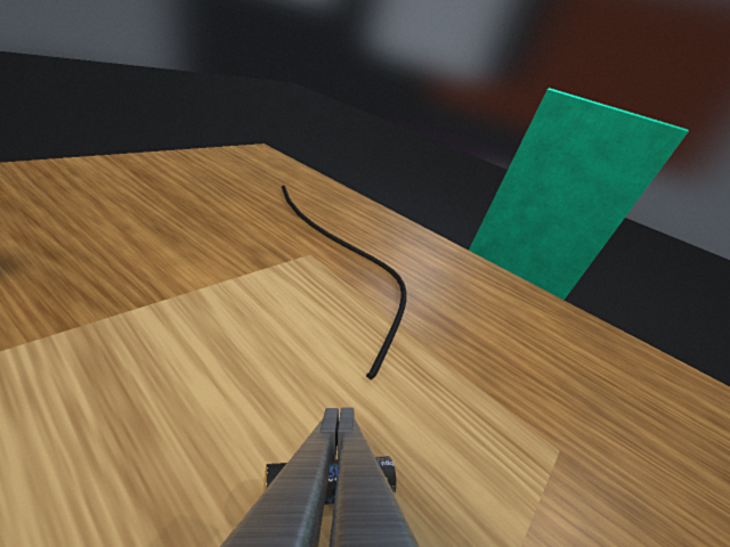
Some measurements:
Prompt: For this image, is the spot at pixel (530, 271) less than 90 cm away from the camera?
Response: No

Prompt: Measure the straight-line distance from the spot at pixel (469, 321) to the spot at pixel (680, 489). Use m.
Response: approx 0.196 m

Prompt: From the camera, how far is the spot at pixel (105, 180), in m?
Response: The camera is 0.409 m from the spot at pixel (105, 180).

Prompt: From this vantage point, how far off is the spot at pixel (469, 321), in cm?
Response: The depth is 36.1 cm.

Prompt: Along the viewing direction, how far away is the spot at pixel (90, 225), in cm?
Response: The spot at pixel (90, 225) sits about 33.5 cm away.

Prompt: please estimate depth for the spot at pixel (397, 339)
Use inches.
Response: The depth is 12.3 in.

